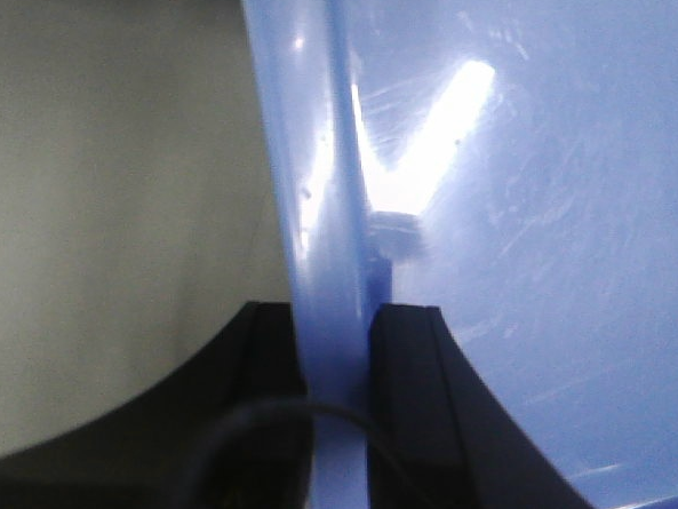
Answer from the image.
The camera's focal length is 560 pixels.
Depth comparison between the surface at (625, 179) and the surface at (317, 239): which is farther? The surface at (625, 179).
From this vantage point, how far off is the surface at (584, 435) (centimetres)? Around 17.4 cm.
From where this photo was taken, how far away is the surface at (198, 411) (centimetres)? Around 7.4 cm.
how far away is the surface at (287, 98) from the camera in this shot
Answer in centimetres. Around 10.4 cm.
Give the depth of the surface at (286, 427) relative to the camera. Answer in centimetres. Around 7.9 cm.
